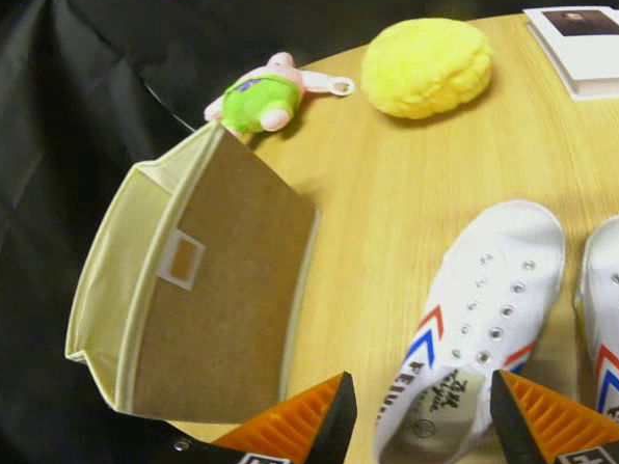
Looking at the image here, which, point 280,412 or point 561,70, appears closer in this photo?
point 280,412

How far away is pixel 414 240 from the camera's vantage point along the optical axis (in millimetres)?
306

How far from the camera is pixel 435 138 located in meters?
0.35

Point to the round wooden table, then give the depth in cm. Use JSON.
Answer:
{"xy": [535, 155], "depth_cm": 26.6}

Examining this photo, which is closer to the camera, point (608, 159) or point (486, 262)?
point (486, 262)

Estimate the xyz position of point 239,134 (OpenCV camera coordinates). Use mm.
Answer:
(-127, -184, 552)

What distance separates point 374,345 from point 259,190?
7.45 inches

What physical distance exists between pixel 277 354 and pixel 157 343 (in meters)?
0.13

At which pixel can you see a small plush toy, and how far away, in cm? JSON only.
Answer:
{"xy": [265, 98], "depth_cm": 50.2}

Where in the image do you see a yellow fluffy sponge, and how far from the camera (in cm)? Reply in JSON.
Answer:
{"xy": [426, 69], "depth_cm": 29.6}

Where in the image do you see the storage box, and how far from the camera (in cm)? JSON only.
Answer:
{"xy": [203, 279], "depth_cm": 25.8}

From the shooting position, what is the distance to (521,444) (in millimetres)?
68

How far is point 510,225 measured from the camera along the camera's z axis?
18.7 cm

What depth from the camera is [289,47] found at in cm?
78.2

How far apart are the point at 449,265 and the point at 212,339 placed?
19.3cm

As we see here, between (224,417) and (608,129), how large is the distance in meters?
0.47

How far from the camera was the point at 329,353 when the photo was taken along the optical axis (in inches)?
11.83

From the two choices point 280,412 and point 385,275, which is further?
point 385,275

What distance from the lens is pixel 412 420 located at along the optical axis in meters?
0.15

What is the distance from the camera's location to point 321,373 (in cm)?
29.5

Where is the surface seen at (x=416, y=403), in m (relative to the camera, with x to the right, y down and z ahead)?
(0.052, 0.110, 0.160)
